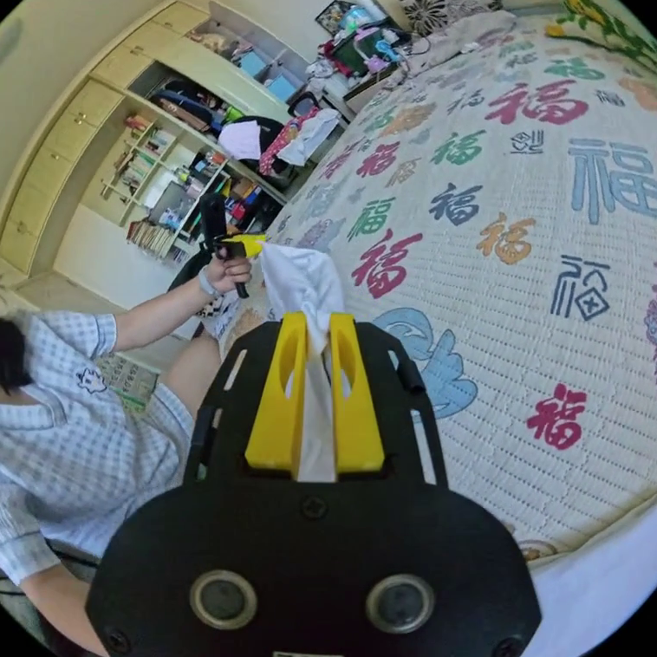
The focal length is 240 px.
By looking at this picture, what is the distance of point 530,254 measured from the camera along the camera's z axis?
23.3 centimetres

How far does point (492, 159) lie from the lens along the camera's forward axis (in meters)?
0.318

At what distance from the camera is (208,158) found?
223.8cm

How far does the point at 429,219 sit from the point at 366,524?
44.5 cm

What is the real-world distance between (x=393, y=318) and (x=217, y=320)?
78.8 cm

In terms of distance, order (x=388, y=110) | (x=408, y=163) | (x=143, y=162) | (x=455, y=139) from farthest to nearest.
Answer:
1. (x=143, y=162)
2. (x=388, y=110)
3. (x=408, y=163)
4. (x=455, y=139)

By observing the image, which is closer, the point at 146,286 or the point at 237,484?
the point at 237,484

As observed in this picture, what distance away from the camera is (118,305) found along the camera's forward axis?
2774mm

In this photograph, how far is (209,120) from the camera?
1972mm

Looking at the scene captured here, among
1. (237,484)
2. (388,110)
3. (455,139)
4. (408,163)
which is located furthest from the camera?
(388,110)

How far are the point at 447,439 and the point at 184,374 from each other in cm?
87.7

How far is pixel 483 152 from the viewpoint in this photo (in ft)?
1.112

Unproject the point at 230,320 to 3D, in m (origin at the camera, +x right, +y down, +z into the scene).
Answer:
(-0.394, -0.032, 0.923)

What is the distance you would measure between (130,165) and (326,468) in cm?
389.0

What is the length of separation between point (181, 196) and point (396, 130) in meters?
2.999

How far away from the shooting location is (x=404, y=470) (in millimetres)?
58

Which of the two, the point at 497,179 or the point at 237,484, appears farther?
the point at 497,179

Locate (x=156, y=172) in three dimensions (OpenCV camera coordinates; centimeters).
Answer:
(-229.7, -208.9, 234.2)

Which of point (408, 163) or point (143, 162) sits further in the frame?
point (143, 162)

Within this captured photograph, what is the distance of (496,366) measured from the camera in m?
0.227

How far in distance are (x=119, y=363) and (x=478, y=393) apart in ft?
9.375

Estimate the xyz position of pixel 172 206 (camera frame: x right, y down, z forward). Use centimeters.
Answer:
(-201.3, -157.3, 252.0)

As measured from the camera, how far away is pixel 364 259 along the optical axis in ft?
1.555
